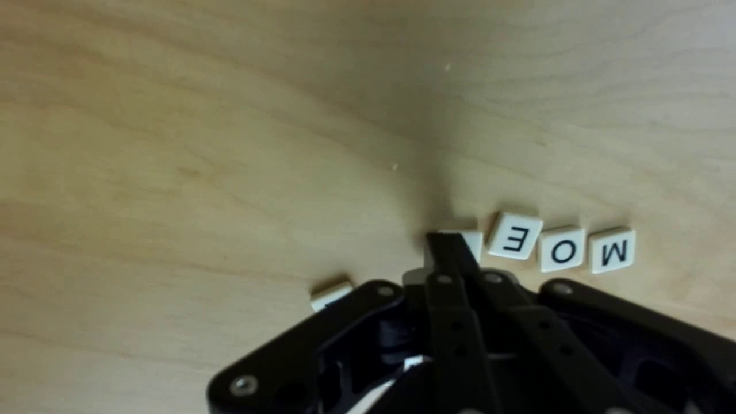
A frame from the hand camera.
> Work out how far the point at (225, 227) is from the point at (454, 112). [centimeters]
9.6 cm.
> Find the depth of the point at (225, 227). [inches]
6.4 in.
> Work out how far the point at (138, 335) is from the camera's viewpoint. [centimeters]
18.0 cm.
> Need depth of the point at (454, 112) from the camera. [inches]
6.0 in.
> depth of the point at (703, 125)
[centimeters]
16.5 cm.
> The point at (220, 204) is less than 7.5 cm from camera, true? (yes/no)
No.
